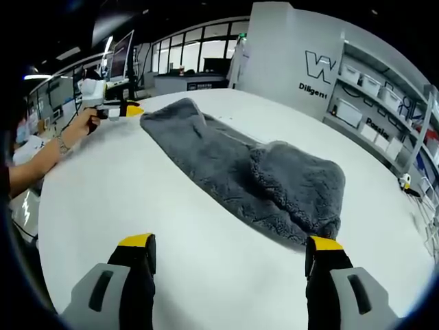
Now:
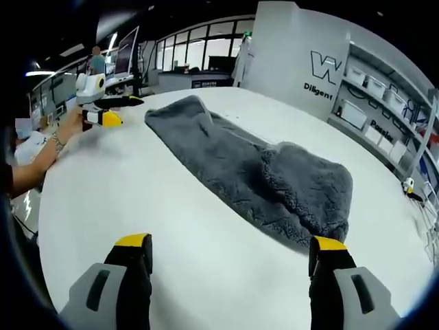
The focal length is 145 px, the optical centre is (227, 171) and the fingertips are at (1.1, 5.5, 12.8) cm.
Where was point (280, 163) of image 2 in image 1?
[271, 161]
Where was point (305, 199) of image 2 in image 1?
[295, 196]
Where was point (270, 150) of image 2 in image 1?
[260, 149]
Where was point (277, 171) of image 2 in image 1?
[267, 169]
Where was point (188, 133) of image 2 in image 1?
[181, 134]
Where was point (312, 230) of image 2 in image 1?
[303, 226]
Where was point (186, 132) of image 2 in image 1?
[179, 134]
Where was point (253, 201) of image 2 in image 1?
[244, 198]
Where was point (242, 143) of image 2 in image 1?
[234, 143]
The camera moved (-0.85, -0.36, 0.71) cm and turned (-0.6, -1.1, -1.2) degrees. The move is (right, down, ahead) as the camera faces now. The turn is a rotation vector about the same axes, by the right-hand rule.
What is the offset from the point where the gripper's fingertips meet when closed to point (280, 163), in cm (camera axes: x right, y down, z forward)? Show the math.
In image 1: (271, 161)
Lens distortion: small
Without the rotation = (271, 161) rotated by (0.6, 1.1, 1.2) degrees = (274, 160)
Disparity in x = 274 - 280 = -6 px, too small to triangulate
Estimated depth ≈ 20.1 cm
Right of the camera ≈ 7.7 cm
Down from the camera ≈ -1.2 cm
From the fingertips = (right, down, depth) - fingertips = (7.7, -1.2, 20.1) - (1.1, 5.5, 12.8) = (6.6, -6.7, 7.3) cm
Between the fingers? no
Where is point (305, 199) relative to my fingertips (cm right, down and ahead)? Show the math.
In image 1: (295, 196)
Lens distortion: too large to triangulate
Estimated depth ≈ 16.4 cm
Right of the camera ≈ 9.9 cm
Down from the camera ≈ 3.5 cm
From the fingertips = (right, down, depth) - fingertips = (9.9, 3.5, 16.4) - (1.1, 5.5, 12.8) = (8.8, -2.0, 3.6) cm
Between the fingers? no
